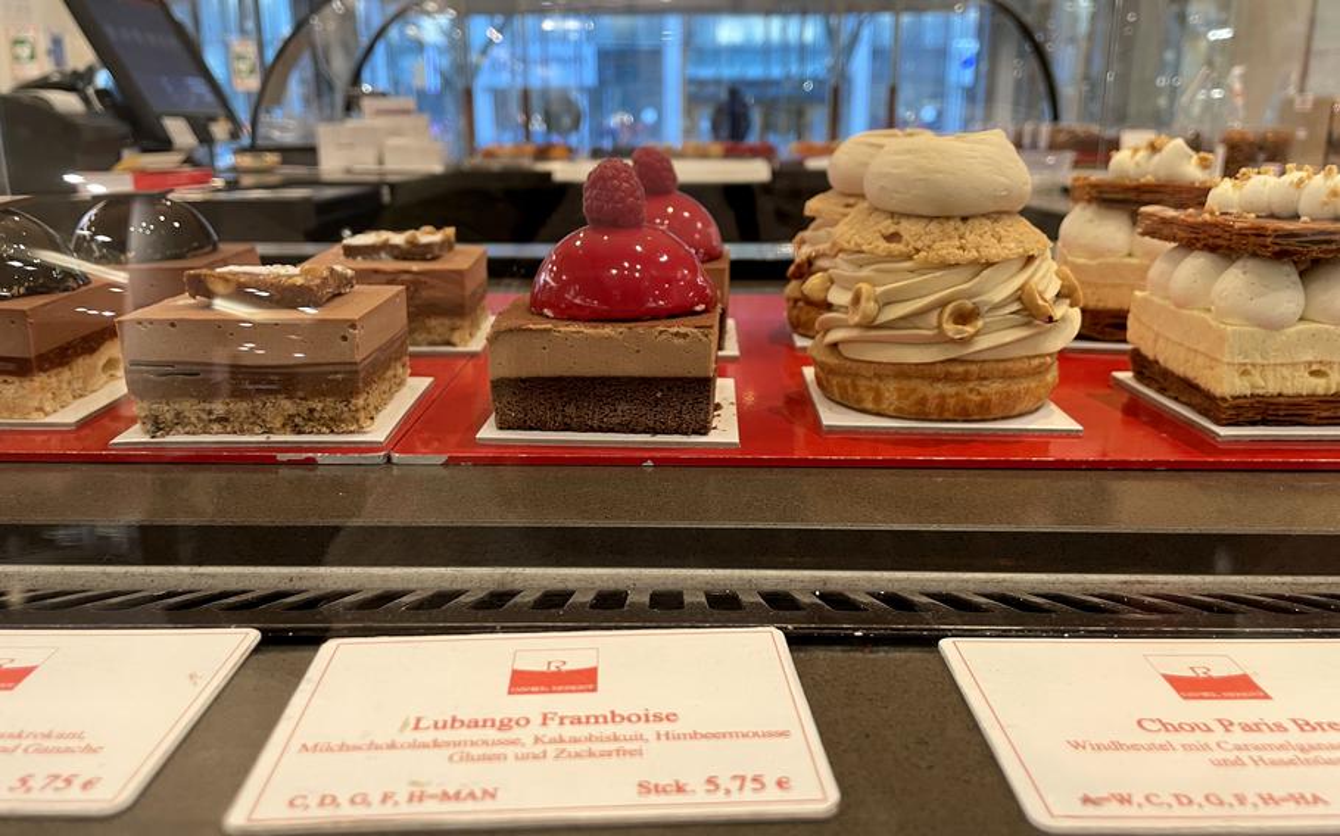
The distance from the camera to the piped cream swirl at (x=947, y=309) is thirty-seven centimetres.
Measured from the camera, the farther of the spot at pixel (x=953, y=330) and the spot at pixel (x=950, y=542) is the spot at pixel (x=953, y=330).
Of the spot at pixel (x=64, y=371) and the spot at pixel (x=130, y=577), the more distant from the viewpoint is the spot at pixel (x=64, y=371).
The range from the camera to the chocolate glazed layer cake at (x=265, y=364) is thirty-six centimetres.
